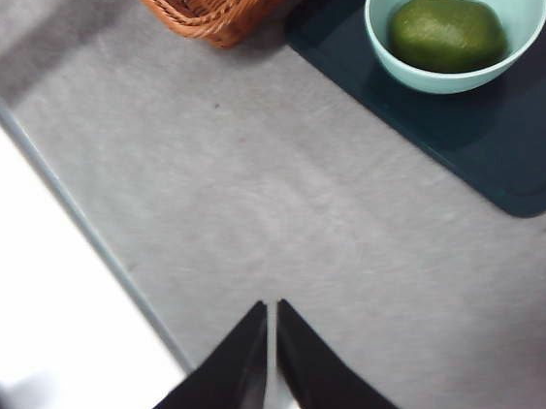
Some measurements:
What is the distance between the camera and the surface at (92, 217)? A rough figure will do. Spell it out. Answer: three hundred eighty-one millimetres
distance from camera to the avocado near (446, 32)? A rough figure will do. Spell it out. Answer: three hundred seven millimetres
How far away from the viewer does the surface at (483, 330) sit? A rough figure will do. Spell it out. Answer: two hundred ninety-three millimetres
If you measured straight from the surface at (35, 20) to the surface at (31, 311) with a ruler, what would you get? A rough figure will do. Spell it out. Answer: three hundred twelve millimetres
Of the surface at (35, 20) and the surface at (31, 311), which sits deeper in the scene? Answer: the surface at (35, 20)
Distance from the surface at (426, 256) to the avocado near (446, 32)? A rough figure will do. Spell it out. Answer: one hundred fifty-seven millimetres
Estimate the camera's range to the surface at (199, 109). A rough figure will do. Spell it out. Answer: three hundred ninety-four millimetres
